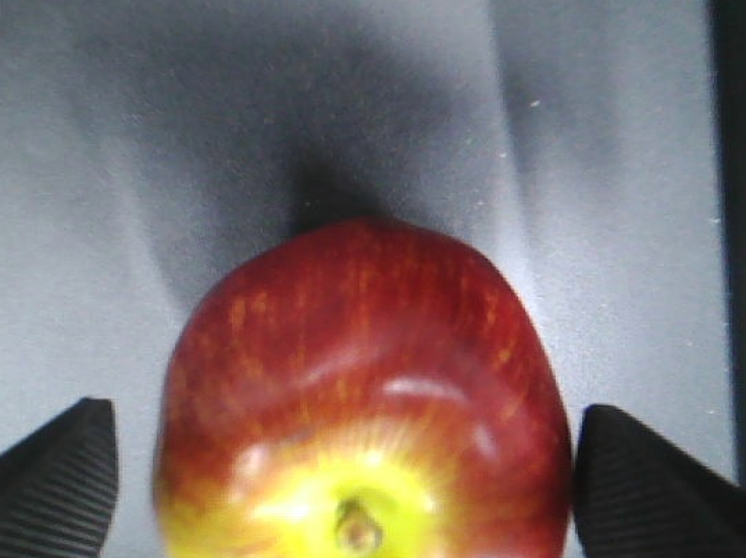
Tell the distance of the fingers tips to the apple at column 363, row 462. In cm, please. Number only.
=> 2.3
